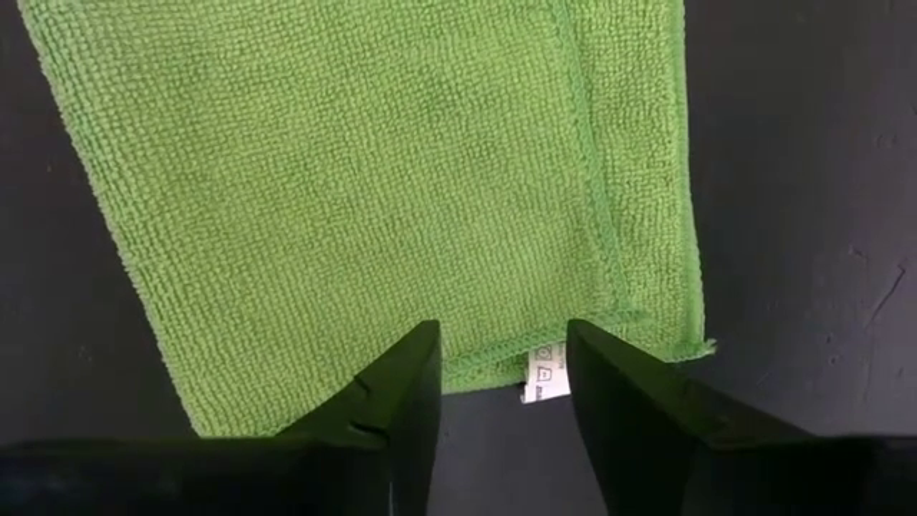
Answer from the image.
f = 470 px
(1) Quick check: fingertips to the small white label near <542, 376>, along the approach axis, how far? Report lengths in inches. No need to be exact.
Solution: 1 inch
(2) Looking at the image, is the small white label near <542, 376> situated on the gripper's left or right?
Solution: right
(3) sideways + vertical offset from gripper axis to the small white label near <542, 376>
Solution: right by 0.016 m, down by 0.030 m
